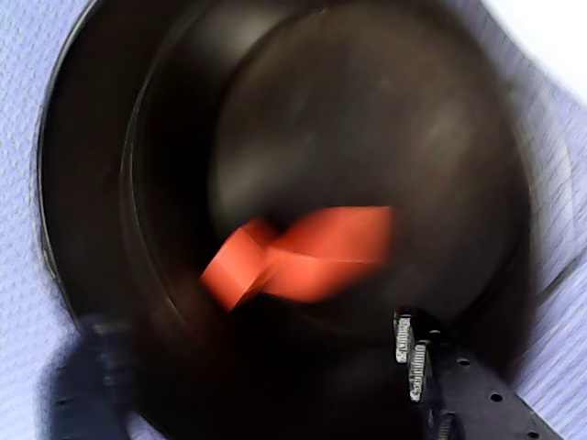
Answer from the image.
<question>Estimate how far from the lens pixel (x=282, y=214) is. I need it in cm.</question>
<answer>19.7 cm</answer>
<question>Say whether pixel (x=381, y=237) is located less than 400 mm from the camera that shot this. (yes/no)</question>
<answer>yes</answer>
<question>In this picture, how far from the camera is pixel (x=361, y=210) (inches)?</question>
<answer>7.4 in</answer>
